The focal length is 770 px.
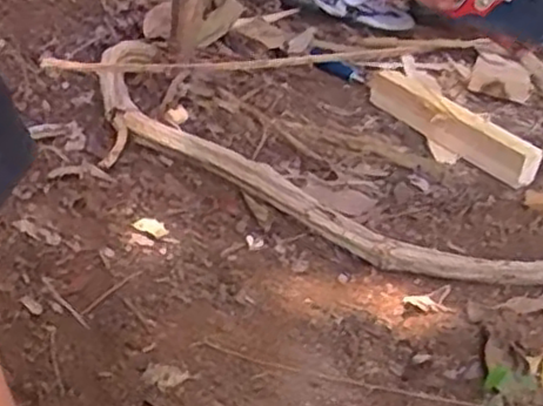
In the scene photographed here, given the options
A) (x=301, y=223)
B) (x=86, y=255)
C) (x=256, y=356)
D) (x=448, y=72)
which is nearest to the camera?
(x=256, y=356)

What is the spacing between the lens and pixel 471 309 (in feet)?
2.484

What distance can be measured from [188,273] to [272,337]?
0.382 feet

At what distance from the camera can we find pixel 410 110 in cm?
110.0

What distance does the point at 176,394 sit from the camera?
618 mm

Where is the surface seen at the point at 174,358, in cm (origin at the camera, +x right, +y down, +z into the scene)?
(-8.2, 13.2, 65.1)

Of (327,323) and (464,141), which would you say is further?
(464,141)

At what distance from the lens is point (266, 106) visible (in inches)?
42.39

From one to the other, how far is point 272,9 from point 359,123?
21.56 inches

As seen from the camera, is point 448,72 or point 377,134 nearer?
point 377,134

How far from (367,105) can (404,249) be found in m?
0.426

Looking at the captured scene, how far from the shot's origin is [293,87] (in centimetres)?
121.2

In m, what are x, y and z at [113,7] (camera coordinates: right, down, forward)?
(-0.232, -0.287, 1.144)

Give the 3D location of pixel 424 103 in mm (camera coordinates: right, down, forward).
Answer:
(214, -139, 1079)

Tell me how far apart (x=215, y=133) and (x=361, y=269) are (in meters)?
0.301

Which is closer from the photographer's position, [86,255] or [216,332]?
[216,332]

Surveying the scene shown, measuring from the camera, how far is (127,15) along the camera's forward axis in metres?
1.130

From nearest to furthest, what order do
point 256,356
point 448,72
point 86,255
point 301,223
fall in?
point 256,356 → point 86,255 → point 301,223 → point 448,72

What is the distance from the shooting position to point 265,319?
72.2 cm

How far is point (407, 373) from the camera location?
0.658m

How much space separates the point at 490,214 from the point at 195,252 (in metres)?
0.349

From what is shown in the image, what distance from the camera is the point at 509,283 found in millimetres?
790

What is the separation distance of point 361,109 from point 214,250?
17.49 inches
